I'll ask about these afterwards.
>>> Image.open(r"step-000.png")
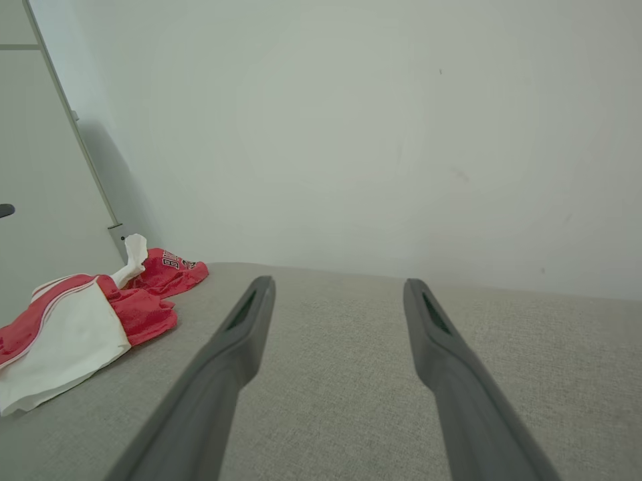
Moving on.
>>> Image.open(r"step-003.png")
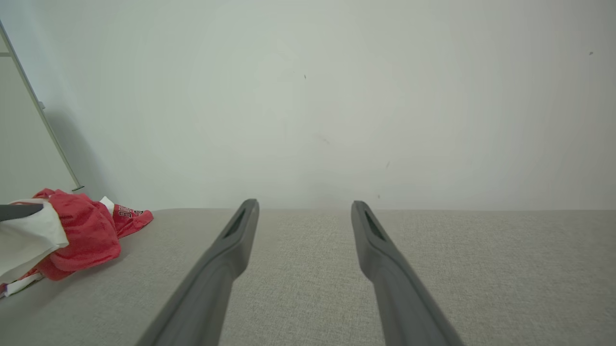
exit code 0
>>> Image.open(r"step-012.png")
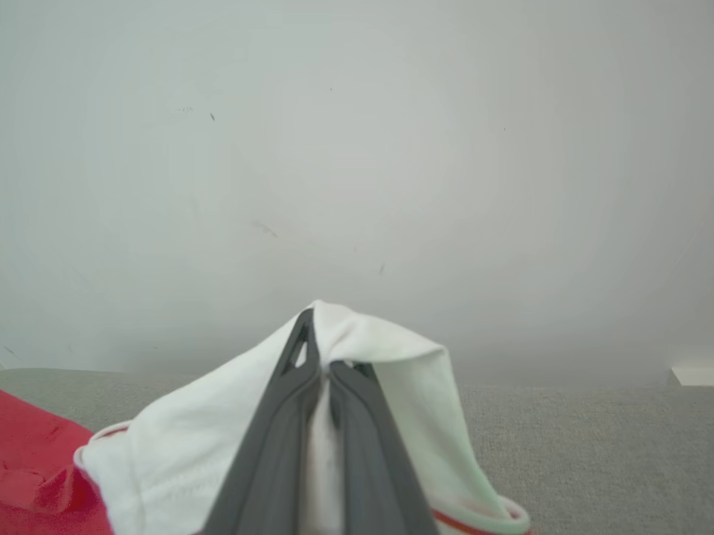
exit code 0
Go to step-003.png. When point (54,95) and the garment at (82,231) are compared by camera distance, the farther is point (54,95).
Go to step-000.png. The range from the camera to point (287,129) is 27 inches.
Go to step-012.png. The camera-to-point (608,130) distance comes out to 14 inches.
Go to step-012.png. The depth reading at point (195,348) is 27 inches.
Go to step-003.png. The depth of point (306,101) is 24 inches.
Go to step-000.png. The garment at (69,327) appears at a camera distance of 14 inches.
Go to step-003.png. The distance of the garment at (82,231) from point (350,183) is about 22 inches.
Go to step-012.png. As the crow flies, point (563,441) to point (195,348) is 24 inches.
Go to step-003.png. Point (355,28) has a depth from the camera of 20 inches.
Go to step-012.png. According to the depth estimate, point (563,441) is 11 inches from the camera.
